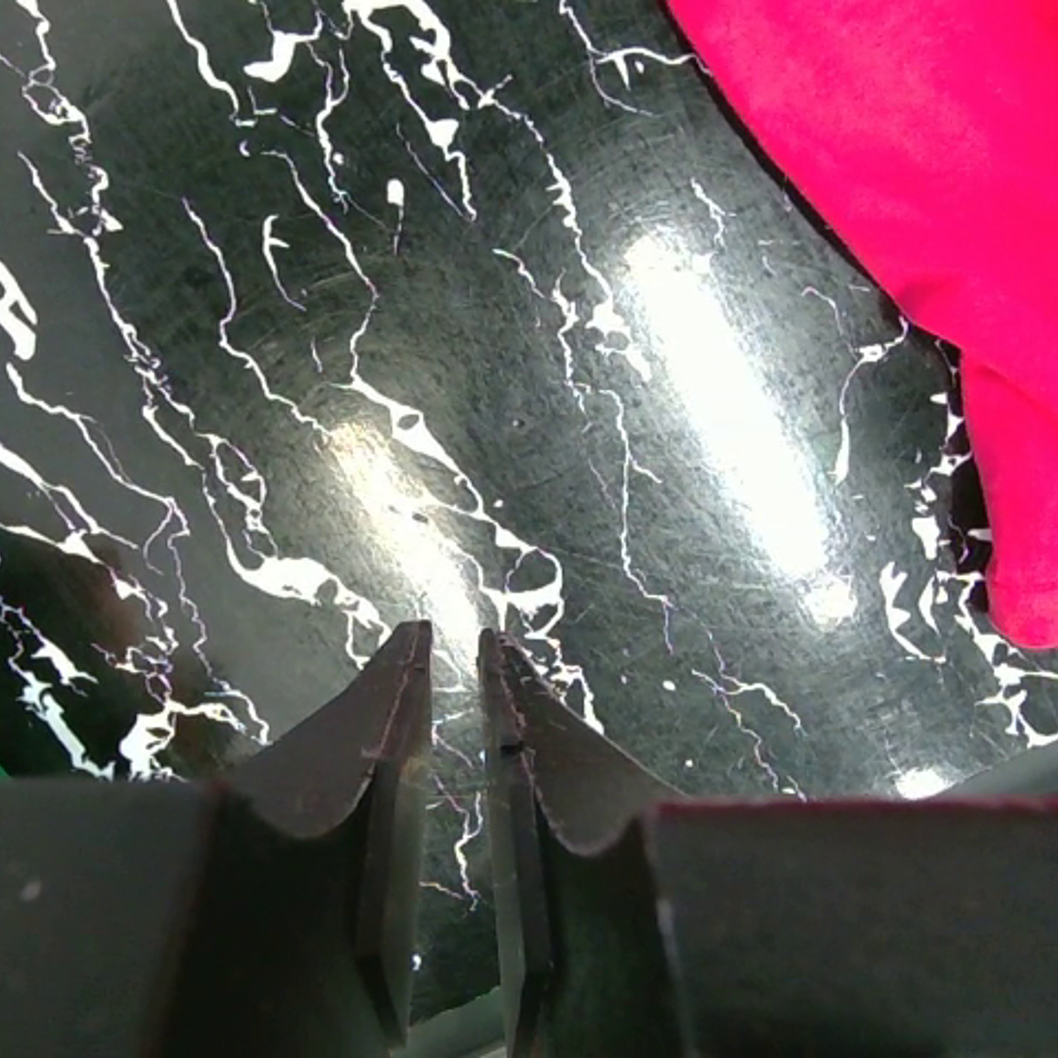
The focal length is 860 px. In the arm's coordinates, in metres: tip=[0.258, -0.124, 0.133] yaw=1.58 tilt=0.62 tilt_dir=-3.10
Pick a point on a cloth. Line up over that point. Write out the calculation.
Cloth: pixel (979, 142)
Going straight down, the gripper lands at: (469, 502)
Gap right in the image ≈ 0.133 m
Gap up in the image ≈ 0.103 m
Image right, in the arm's axes = (cos(yaw), sin(yaw)) = (cos(1.58), sin(1.58)) = (-0.009, 1.000)
Image up, in the arm's axes = (-sin(yaw), cos(yaw)) = (-1.000, -0.009)
Move = gap right · image right + gap up · image up = 0.133 · (-0.009, 1.000) + 0.103 · (-1.000, -0.009) = (-0.104, 0.132) m
New position = tip + move = (0.258, -0.124) + (-0.104, 0.132) = (0.154, 0.008) m
Length of the move = √((-0.104)² + 0.132²) = 0.168 m
Lined up before moving (within 0.02 m)? 0.168 ≥ 0.02, so no
